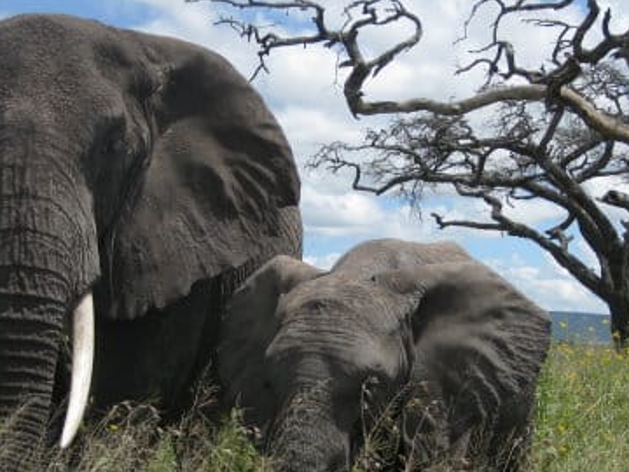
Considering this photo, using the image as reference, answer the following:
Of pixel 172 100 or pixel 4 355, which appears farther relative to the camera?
pixel 172 100

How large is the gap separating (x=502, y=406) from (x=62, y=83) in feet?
9.49

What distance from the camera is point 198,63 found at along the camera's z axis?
29.2 ft

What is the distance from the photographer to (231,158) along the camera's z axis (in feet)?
29.4

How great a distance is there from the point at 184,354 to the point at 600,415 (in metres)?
3.88

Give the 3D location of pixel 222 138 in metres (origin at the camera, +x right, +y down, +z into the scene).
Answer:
(-0.59, -0.62, 8.97)

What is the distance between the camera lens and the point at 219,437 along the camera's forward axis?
7.57 metres

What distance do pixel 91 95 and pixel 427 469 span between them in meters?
2.81

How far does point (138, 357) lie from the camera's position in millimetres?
8430

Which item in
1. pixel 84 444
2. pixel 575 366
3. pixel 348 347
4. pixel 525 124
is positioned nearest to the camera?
pixel 348 347

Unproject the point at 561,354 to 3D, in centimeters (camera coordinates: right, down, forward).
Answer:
(252, 120, 1422)

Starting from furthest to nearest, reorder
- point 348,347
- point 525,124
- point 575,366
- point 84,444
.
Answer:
point 525,124, point 575,366, point 84,444, point 348,347

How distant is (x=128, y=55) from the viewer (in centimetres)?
814

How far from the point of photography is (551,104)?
21.2 metres

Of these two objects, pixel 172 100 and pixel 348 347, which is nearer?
pixel 348 347

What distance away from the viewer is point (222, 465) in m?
7.08

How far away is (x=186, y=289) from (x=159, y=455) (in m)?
0.99

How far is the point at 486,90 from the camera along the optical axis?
73.4 ft

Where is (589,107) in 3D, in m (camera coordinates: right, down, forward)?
(4.14, -1.93, 21.10)

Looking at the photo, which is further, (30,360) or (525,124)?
(525,124)

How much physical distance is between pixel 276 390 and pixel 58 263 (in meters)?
1.57

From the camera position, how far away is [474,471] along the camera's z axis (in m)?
6.89

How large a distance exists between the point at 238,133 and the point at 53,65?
5.63 ft
